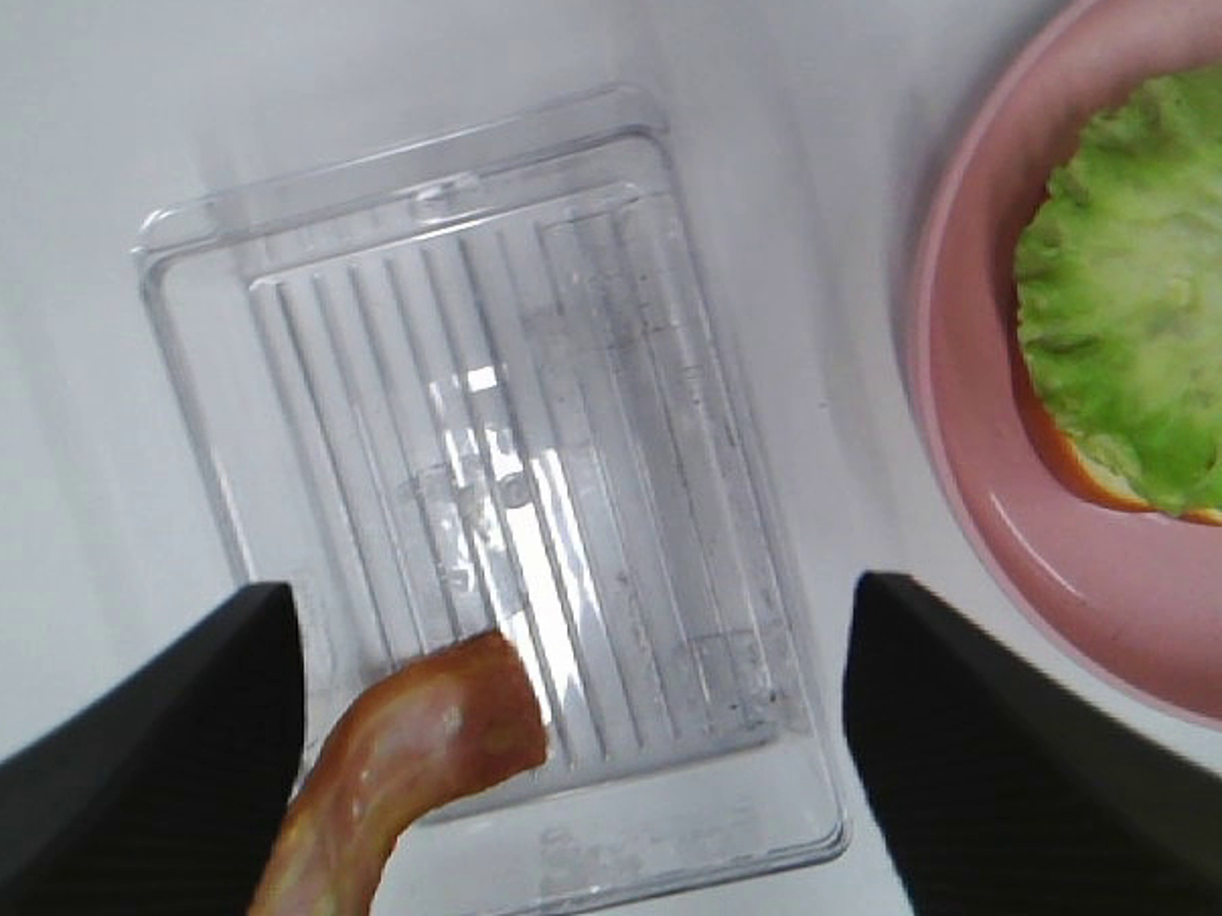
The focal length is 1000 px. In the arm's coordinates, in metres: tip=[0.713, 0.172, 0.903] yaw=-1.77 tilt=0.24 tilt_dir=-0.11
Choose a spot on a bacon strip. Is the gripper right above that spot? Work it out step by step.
Bacon strip: pixel (440, 732)
Going straight down, the gripper lands at: (571, 423)
Gap right in the picture ≈ -0.037 m
Gap up in the picture ≈ -0.092 m
Picture right, in the arm's axes = (cos(yaw), sin(yaw)) = (cos(-1.77), sin(-1.77)) = (-0.198, -0.980)
Picture up, in the arm's axes = (-sin(yaw), cos(yaw)) = (0.980, -0.198)
Move = gap right * picture right + gap up * picture up = -0.037 * (-0.198, -0.980) + (-0.092) * (0.980, -0.198) = (-0.083, 0.054) m
Target = tip + move = (0.713, 0.172) + (-0.083, 0.054) = (0.630, 0.226) m
Length of the move = sqrt((-0.083)^2 + 0.054^2) = 0.099 m
Lined up (within 0.02 m)? 0.099 >= 0.02, so no
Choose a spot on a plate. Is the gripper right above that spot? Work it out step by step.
Plate: pixel (1121, 582)
Going straight down, the gripper lands at: (571, 423)
Gap right in the picture ≈ 0.156 m
Gap up in the picture ≈ -0.041 m
Picture right, in the arm's axes = (cos(yaw), sin(yaw)) = (cos(-1.77), sin(-1.77)) = (-0.198, -0.980)
Picture up, in the arm's axes = (-sin(yaw), cos(yaw)) = (0.980, -0.198)
Move = gap right * picture right + gap up * picture up = 0.156 * (-0.198, -0.980) + (-0.041) * (0.980, -0.198) = (-0.071, -0.145) m
Target = tip + move = (0.713, 0.172) + (-0.071, -0.145) = (0.642, 0.027) m
Length of the move = sqrt((-0.071)^2 + (-0.145)^2) = 0.161 m
Lined up (within 0.02 m)? 0.161 >= 0.02, so no
